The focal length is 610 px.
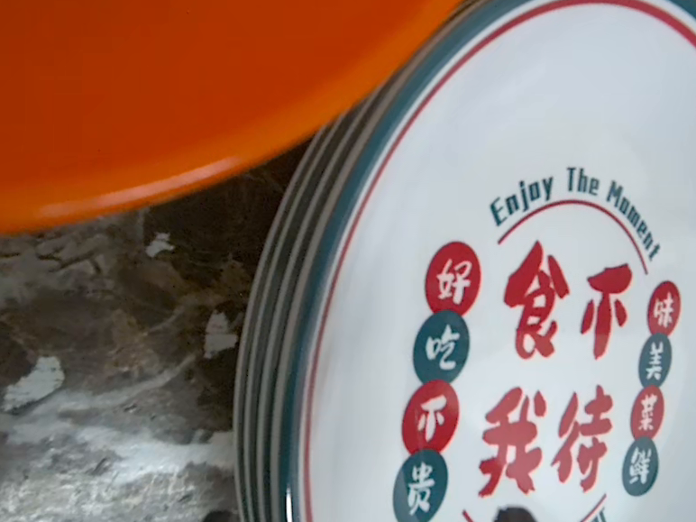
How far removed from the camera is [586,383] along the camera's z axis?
188 millimetres

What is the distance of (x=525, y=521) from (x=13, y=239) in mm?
106

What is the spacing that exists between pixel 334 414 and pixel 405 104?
0.203 ft

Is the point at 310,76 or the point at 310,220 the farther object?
the point at 310,220

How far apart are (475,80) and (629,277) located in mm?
94

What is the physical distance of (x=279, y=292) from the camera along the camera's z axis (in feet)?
0.394

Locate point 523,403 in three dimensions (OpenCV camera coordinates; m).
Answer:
(0.049, 0.037, 0.173)

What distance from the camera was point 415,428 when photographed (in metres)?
0.152

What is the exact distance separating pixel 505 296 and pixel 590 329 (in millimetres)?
40

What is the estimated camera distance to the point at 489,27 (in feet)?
0.416

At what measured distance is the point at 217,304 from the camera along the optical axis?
0.485 feet

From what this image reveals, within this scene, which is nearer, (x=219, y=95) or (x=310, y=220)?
(x=219, y=95)

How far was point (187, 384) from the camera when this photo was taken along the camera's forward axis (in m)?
0.147

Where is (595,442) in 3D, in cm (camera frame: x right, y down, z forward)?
(7.8, 5.2, 19.3)

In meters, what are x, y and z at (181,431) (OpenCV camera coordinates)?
(-0.039, 0.037, 0.148)

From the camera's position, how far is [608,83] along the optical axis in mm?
162

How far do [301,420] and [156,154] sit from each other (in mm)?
82

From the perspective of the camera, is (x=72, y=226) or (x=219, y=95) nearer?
(x=219, y=95)

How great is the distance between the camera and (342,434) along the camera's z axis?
13.3 cm

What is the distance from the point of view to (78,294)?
13.2 centimetres

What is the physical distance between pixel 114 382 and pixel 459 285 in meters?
0.083
